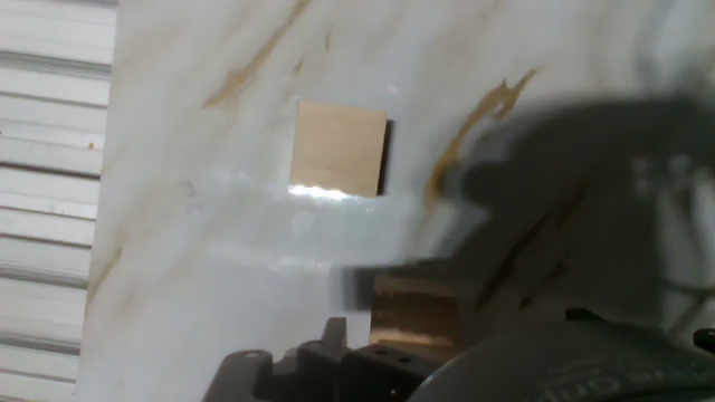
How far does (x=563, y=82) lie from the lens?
0.326 metres

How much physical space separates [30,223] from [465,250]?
289 mm

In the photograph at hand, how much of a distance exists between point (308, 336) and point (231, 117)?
153mm

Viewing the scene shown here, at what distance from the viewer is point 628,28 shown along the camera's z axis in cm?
32.4

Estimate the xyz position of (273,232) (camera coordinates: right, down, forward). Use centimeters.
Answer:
(-6.0, 2.0, 33.3)

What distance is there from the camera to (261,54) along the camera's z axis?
0.328 meters

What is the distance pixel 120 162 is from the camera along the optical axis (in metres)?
0.334

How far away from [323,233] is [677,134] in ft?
0.778

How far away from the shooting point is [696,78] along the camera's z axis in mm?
324

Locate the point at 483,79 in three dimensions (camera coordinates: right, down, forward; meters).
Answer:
(0.076, -0.080, 0.327)

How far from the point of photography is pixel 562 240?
32.9cm

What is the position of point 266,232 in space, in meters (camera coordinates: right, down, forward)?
(-0.065, 0.020, 0.333)

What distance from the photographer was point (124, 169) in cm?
33.4

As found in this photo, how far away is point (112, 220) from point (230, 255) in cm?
8.1

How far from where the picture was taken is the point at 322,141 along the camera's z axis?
282 mm

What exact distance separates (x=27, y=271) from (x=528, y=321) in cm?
33.4

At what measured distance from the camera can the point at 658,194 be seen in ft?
1.074

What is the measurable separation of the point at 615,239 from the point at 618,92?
0.311 ft
